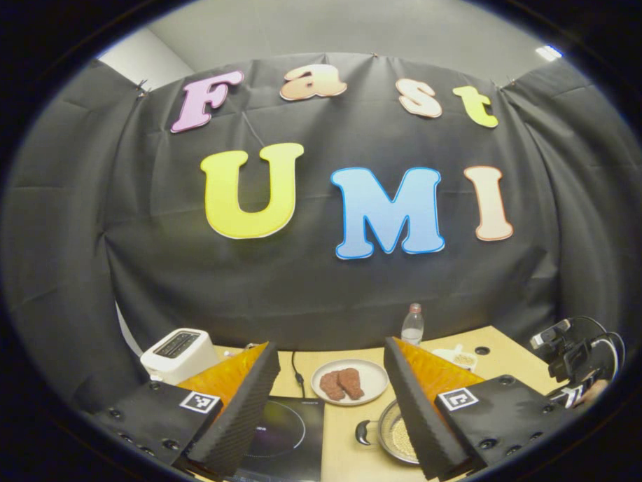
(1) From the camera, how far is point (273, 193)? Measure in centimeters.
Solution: 66.6 centimeters.
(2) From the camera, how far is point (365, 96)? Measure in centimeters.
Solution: 67.9 centimeters.
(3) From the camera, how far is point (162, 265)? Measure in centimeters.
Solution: 66.7 centimeters.
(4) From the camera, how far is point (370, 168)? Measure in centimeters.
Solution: 67.4 centimeters.
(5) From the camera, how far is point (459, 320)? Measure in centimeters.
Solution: 65.4 centimeters.
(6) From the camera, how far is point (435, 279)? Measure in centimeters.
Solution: 65.2 centimeters.
